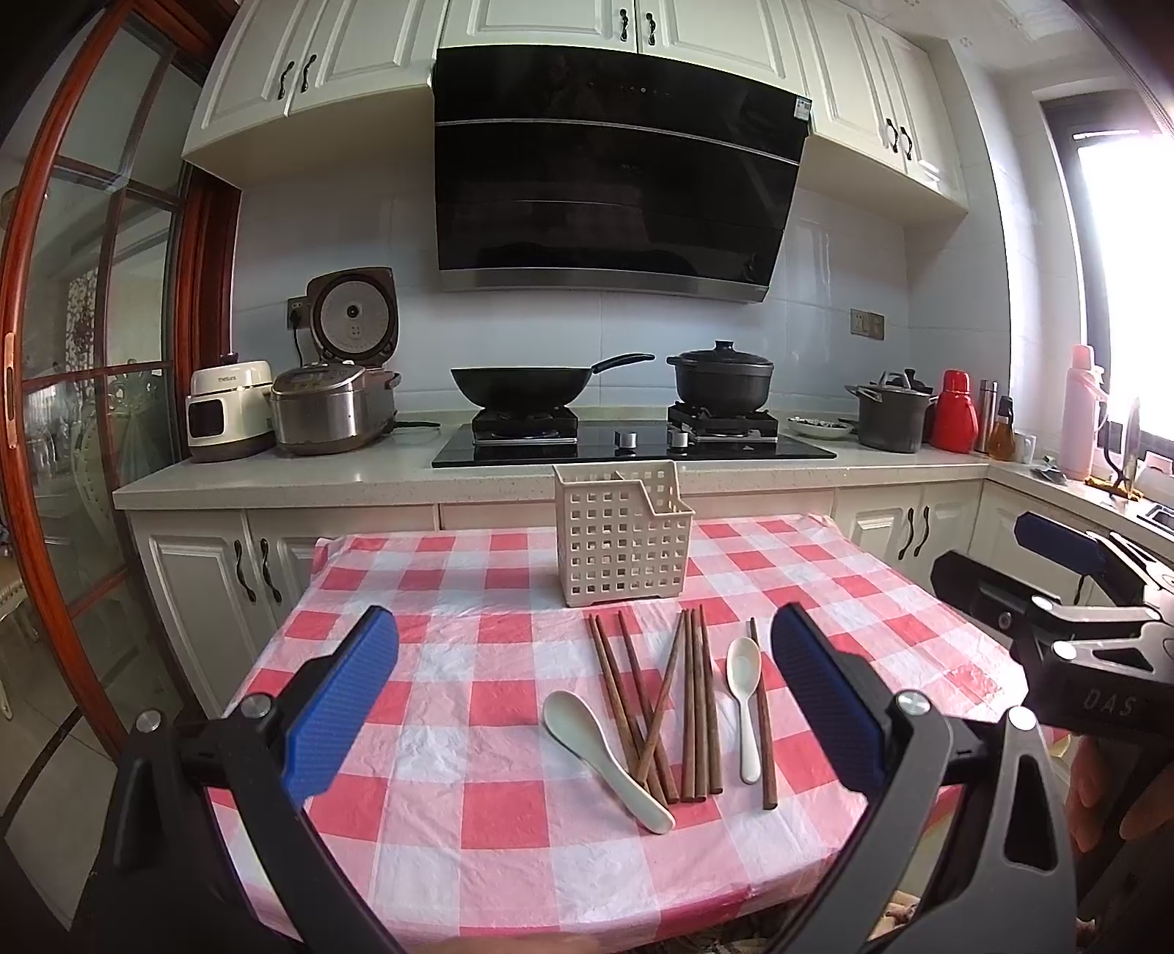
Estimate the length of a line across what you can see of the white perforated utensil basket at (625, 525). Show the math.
Actual span ≈ 14.9 cm
Opposite edges: (558, 536), (690, 528)
Span in pixels = √((690 − 558)² + (536 − 528)²) = 132 px
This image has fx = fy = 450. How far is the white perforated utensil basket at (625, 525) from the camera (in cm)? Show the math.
Distance = focal length × actual span / span in pixels = 450 × 14.9 / 132 = 50.8 cm
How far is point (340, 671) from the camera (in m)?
0.083
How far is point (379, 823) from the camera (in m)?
0.215
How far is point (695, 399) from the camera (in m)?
0.989
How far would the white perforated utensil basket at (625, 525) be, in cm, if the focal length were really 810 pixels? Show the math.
Distance = focal length × actual span / span in pixels = 810 × 14.9 / 132 = 91.4 cm
